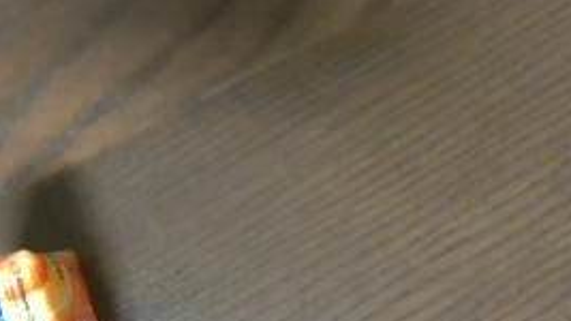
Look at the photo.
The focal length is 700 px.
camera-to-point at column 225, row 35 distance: 260 millimetres.
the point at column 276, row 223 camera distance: 252 millimetres.
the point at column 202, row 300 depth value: 247 millimetres.
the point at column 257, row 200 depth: 253 millimetres.
